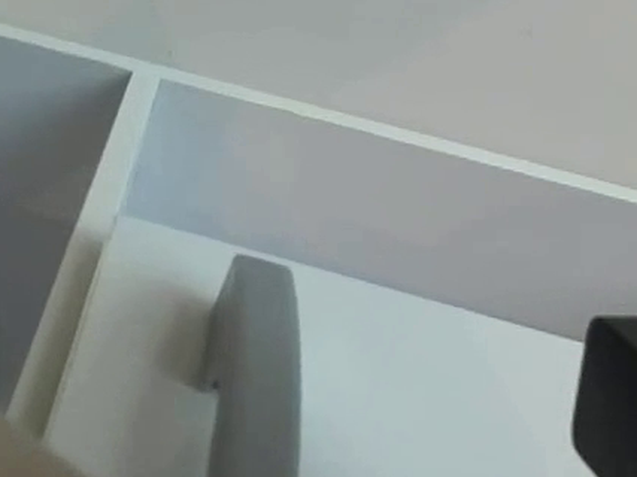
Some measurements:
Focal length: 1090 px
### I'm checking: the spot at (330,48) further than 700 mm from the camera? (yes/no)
No

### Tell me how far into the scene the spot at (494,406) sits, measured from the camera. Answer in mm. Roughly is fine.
Depth: 259 mm.

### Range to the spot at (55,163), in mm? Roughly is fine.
Approximately 366 mm.

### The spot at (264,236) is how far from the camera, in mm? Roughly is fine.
The spot at (264,236) sits about 383 mm away.

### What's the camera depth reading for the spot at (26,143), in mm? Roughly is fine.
It's 361 mm away.

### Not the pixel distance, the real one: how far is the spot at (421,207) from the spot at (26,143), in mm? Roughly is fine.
It comes to 134 mm.

